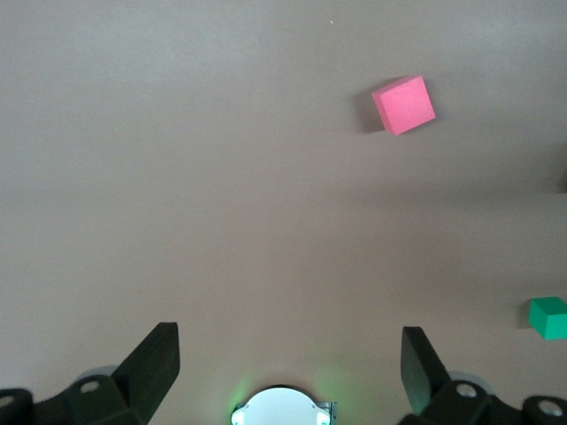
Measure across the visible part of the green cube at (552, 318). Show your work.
Real span ~ 7.1 cm
Edge pixels: (552, 297), (552, 339)
Span in pixels = 339 - 297 = 42 px
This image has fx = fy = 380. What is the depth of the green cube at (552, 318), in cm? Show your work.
Distance = focal length * real span / span in pixels = 380 * 7.1 / 42 = 64.2 cm
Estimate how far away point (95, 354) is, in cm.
68.8
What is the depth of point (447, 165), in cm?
58.8
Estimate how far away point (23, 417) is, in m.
0.095
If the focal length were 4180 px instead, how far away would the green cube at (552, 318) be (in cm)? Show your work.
Distance = focal length * real span / span in pixels = 4180 * 7.1 / 42 = 706.6 cm
